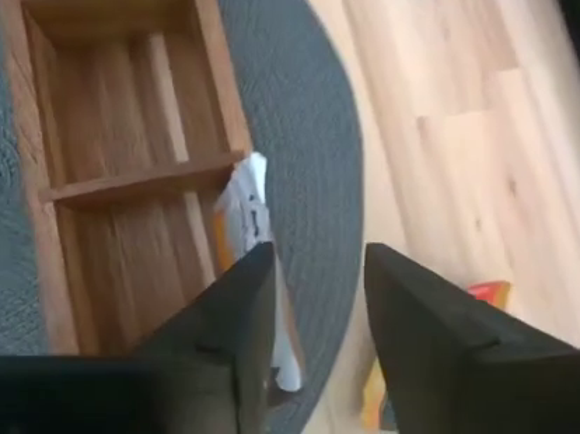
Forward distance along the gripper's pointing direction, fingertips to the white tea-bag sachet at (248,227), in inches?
0.9 inches
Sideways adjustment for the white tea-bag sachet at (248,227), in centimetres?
left by 2.0 centimetres
